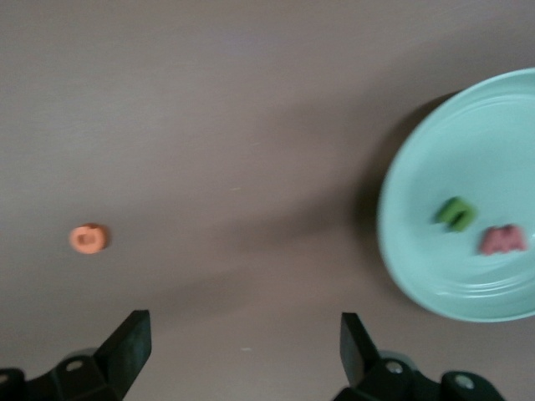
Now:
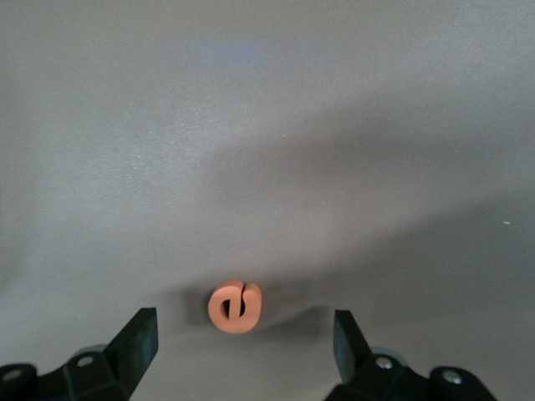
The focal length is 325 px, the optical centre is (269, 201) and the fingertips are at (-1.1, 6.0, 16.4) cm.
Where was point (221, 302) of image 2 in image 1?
[77, 235]
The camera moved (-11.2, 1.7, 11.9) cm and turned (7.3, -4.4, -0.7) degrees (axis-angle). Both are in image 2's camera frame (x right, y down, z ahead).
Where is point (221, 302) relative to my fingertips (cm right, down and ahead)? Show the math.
Match in image 1: (77, 235)
Lens distortion: small
Corrected for the turn = (77, 235) rotated by (-7.3, 4.4, 0.7) degrees = (105, 273)
Parallax in x = 105 − 221 = -116 px
Pixels from centre = 105 − 269 = -164 px
Depth = (focal length × move right − pixels from centre × move ahead) ÷ parallax = (325 × (-11.2) − (-164) × 11.9) ÷ (-116) = (-3640 − (-1951.6)) ÷ (-116) = -1688.4 ÷ (-116) = 14.6 cm
Right of the camera = (x − centre x) × depth ÷ focal length = (221 − 269) × 14.6 ÷ 325 = -2.2 cm
Down from the camera = (y − centre y) × depth ÷ focal length = (302 − 201) × 14.6 ÷ 325 = 4.5 cm
From the fingertips = (right, down, depth) − fingertips = (-2.2, 4.5, 14.6) − (-1.1, 6.0, 16.4) = (-1.1, -1.5, -1.8) cm
Between the fingers? maybe
